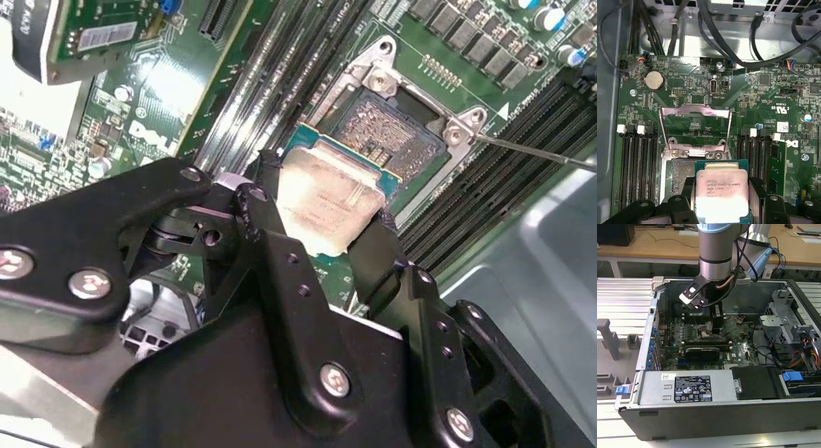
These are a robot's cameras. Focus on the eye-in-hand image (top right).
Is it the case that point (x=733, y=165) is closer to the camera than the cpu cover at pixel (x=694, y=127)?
Yes.
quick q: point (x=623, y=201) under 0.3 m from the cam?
Yes.
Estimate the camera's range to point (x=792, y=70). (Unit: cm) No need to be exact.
Somewhere near 19 cm.
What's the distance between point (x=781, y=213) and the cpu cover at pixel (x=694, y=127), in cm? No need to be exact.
roughly 13 cm
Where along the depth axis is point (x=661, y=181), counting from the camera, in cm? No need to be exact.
I'd estimate 20 cm.
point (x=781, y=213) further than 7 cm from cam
Yes.
